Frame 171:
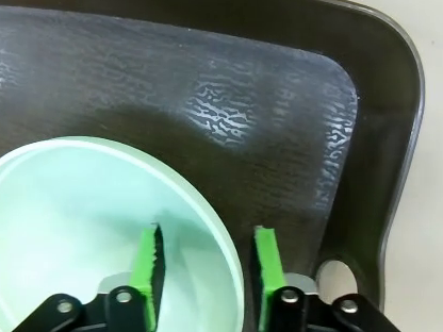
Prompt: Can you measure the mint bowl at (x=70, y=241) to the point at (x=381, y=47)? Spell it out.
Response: Fifteen centimetres.

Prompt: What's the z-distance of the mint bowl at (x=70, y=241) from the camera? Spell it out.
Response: Seventeen centimetres.

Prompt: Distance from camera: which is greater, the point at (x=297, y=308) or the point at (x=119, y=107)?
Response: The point at (x=119, y=107).

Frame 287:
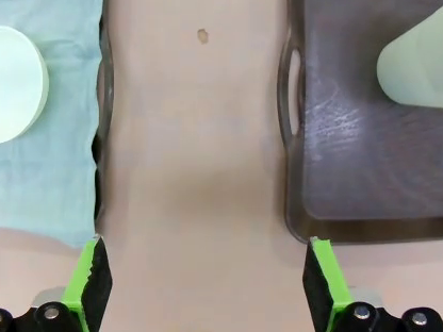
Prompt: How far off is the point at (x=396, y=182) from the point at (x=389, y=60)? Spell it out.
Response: Thirteen centimetres.

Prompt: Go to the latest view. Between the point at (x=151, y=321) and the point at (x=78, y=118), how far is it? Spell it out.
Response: Twenty-three centimetres.

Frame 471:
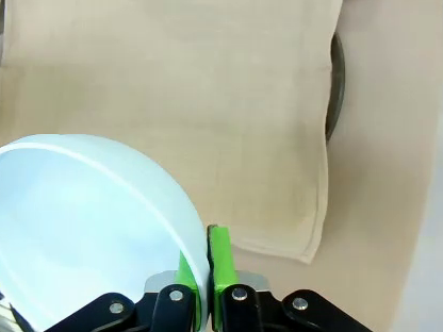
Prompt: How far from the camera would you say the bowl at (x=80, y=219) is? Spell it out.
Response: Sixteen centimetres.

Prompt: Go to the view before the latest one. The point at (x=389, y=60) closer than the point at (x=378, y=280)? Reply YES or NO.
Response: YES.

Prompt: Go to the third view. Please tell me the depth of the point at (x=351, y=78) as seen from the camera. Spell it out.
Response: Thirty-six centimetres.

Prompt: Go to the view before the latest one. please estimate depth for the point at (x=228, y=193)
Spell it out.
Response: Thirty-eight centimetres.

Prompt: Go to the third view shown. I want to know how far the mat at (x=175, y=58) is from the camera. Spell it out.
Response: Thirty-eight centimetres.

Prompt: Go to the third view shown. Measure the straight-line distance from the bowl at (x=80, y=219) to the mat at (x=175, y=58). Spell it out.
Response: Twenty-six centimetres.

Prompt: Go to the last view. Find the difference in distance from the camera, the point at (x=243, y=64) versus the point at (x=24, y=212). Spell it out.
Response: Twenty-one centimetres.

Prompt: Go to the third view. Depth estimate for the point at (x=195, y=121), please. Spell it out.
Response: Thirty-nine centimetres.

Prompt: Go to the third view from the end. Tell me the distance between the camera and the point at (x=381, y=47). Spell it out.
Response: Thirteen centimetres.

